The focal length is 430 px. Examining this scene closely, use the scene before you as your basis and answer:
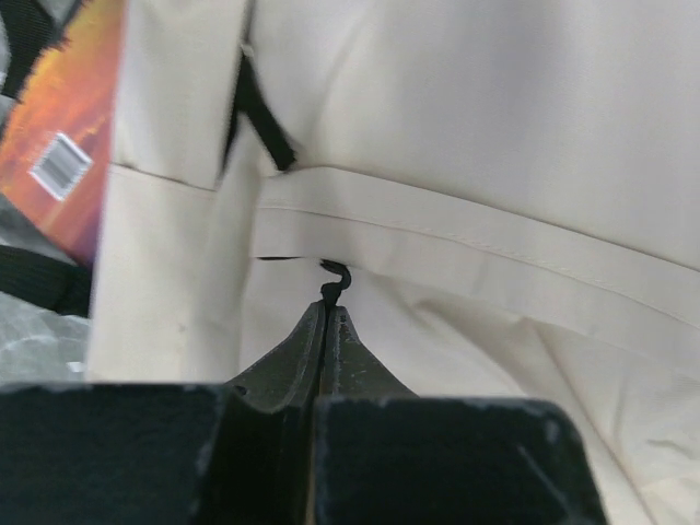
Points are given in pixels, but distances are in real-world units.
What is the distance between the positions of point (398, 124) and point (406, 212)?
0.113ft

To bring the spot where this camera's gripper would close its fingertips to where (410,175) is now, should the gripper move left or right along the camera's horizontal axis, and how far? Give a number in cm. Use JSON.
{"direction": "right", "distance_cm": 3.1}

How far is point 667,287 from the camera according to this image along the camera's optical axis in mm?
168

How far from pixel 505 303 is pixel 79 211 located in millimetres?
218

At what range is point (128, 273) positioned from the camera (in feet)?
0.624

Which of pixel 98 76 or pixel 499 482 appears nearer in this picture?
pixel 499 482

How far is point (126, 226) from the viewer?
185 mm

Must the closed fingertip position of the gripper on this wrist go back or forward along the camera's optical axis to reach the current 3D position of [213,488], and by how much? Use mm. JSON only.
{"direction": "back", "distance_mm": 115}

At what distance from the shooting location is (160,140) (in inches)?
6.78

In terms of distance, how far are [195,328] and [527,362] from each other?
0.145 m

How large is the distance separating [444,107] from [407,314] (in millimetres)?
83

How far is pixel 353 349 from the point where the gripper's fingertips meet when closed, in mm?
48

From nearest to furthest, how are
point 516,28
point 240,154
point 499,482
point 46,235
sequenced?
point 499,482, point 516,28, point 240,154, point 46,235

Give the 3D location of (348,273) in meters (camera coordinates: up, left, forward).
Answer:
(-0.004, 0.000, 0.177)

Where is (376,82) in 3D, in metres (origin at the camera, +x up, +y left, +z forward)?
(0.070, -0.011, 0.162)

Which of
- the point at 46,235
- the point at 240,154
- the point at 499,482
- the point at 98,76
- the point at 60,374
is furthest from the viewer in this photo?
the point at 60,374

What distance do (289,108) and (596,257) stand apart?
0.135m

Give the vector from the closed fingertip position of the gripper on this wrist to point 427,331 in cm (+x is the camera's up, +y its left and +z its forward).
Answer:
(-1.0, -3.9, 3.0)

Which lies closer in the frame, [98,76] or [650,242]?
[650,242]

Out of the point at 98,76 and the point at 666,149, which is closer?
the point at 666,149

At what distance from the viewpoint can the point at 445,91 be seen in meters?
0.161

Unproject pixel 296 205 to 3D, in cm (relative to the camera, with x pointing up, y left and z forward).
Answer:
(2.4, 2.1, 17.3)

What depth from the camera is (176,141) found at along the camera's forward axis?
6.76 inches

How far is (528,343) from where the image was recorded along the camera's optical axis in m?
0.180

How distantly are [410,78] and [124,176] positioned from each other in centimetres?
12.4

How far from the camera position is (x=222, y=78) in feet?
0.543

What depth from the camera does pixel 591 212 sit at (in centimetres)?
16.6
